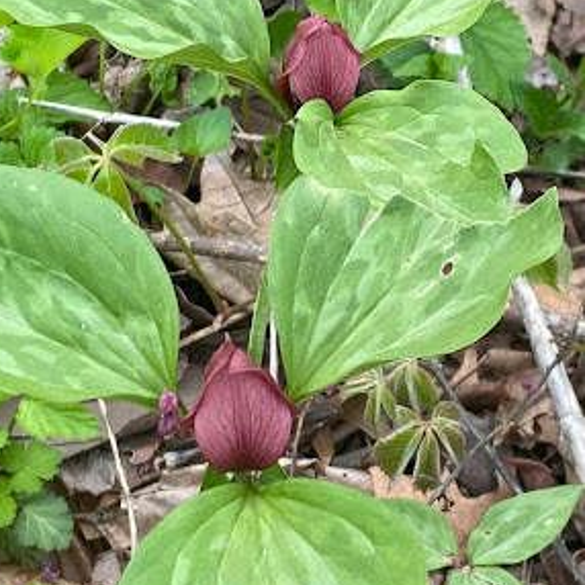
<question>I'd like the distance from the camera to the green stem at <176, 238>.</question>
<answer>0.523 metres.</answer>
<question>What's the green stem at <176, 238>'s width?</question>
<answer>About 0.002 metres.</answer>
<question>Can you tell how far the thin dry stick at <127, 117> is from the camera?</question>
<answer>Its depth is about 0.574 metres.</answer>
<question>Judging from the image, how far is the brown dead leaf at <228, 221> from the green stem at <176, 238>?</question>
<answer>About 0.062 metres, straight-line.</answer>
